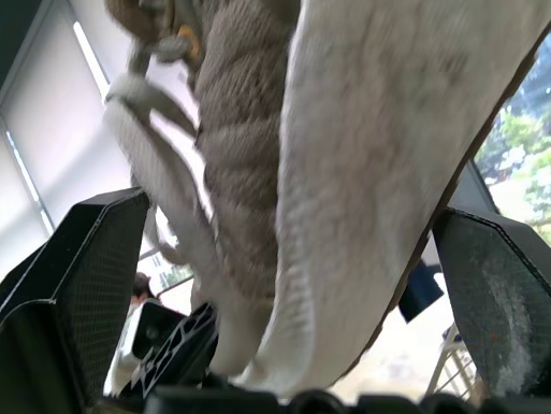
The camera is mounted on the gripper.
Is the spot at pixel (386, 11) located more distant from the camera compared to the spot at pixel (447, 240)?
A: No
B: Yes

A

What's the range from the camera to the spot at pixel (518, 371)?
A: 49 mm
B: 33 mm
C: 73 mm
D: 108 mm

C

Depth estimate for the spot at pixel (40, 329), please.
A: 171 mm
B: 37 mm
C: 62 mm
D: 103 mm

C

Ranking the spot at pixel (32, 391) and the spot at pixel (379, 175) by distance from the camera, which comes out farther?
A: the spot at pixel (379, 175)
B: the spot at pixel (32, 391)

A

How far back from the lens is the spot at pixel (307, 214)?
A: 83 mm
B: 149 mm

A

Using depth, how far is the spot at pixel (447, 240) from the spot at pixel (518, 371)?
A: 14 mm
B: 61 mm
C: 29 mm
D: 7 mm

C

